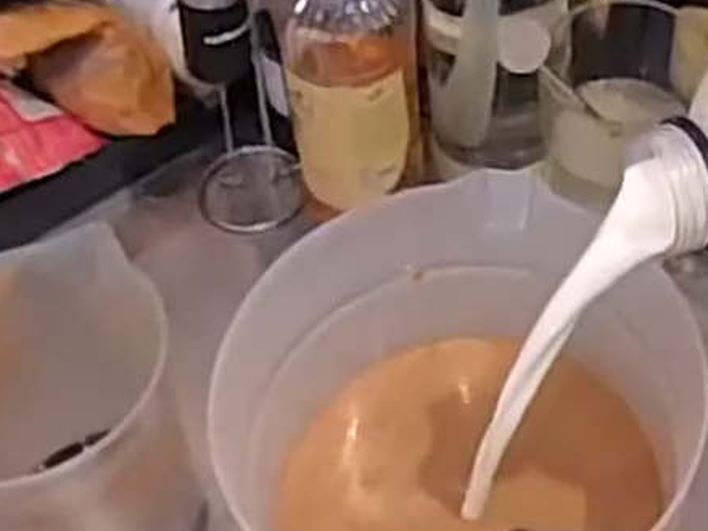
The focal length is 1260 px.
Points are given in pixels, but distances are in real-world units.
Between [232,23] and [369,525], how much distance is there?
296 mm

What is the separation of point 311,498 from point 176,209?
344 mm

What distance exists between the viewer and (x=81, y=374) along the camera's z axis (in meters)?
0.66

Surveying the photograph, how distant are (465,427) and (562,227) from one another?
89 mm

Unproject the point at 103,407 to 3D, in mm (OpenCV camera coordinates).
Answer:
(-121, 69, 682)

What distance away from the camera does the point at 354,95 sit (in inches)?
26.50

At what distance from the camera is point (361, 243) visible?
462 mm

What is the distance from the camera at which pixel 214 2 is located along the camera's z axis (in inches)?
25.80

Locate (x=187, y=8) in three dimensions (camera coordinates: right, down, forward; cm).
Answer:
(-8.2, -13.0, 65.6)

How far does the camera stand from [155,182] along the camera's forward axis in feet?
2.65

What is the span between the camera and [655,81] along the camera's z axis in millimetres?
716

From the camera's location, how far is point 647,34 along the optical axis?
721 mm

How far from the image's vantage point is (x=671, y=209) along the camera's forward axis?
1.180ft

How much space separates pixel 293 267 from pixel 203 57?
25.5 cm

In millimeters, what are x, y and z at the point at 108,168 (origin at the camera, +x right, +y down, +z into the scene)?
(-144, -60, 803)

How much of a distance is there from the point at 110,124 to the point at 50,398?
186mm

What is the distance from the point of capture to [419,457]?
498 millimetres
